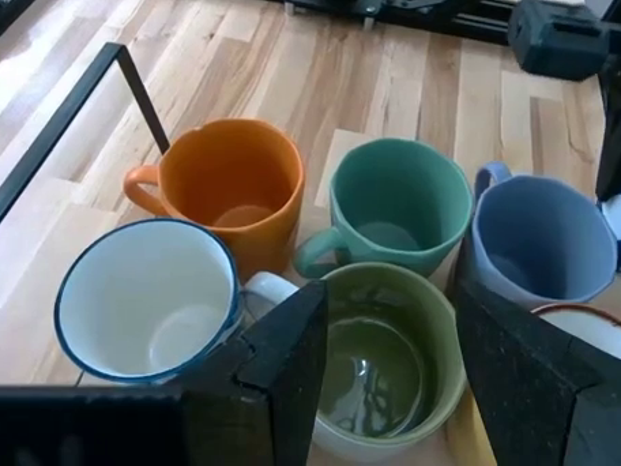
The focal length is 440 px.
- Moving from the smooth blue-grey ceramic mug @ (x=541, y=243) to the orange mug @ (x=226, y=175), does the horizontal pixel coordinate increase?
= no
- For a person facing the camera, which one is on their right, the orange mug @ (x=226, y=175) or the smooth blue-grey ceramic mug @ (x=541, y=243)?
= the orange mug
